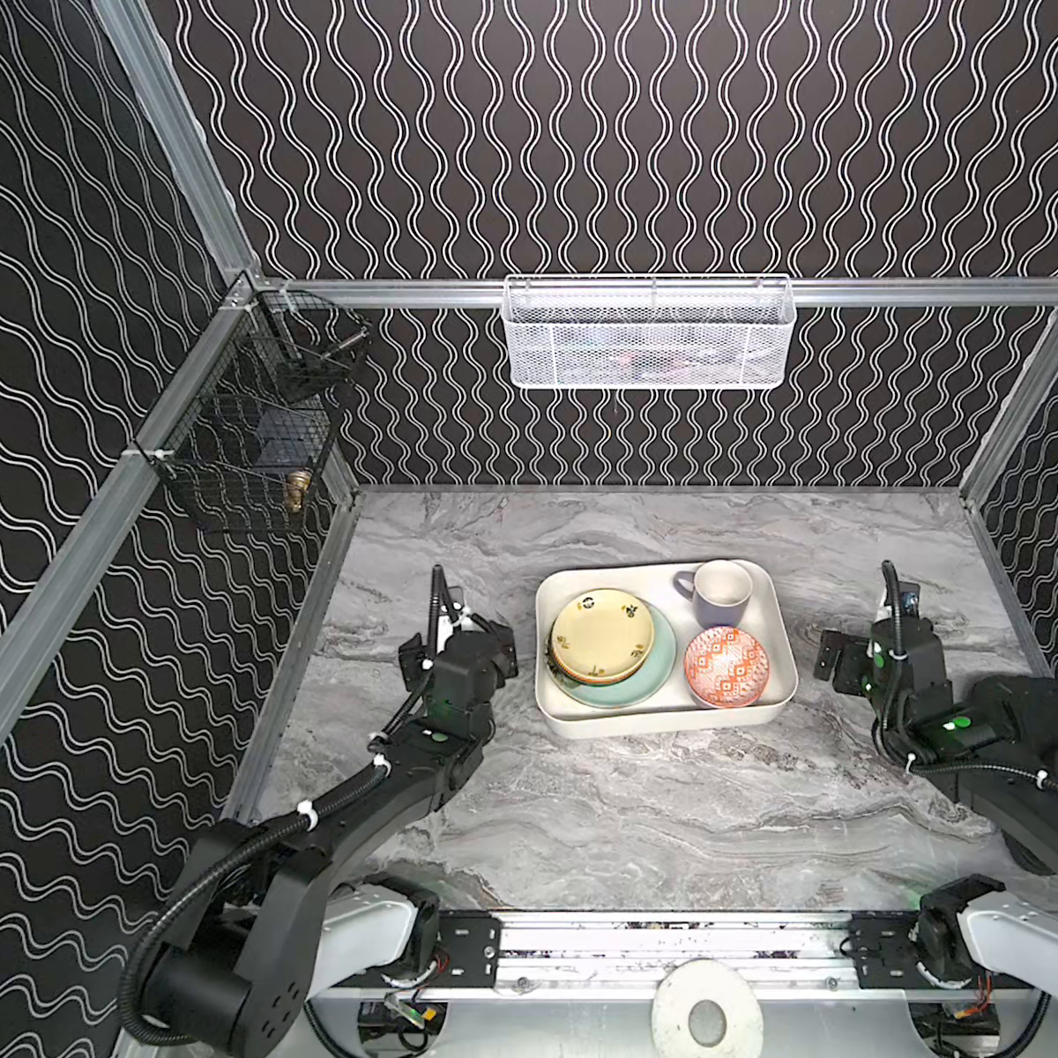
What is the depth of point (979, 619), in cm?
105.0
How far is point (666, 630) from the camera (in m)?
0.995
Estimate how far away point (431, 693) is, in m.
0.673
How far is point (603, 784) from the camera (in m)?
0.888
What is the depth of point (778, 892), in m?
0.803
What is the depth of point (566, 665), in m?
0.942
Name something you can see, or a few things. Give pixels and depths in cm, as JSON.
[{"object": "purple mug white inside", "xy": [720, 591], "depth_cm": 105.1}, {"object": "red white patterned bowl", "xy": [726, 666], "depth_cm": 94.8}]
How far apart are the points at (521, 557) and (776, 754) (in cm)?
52.1
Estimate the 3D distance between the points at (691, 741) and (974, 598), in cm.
53.6
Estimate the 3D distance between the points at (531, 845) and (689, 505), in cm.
63.7
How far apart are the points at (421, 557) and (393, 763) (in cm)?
58.0
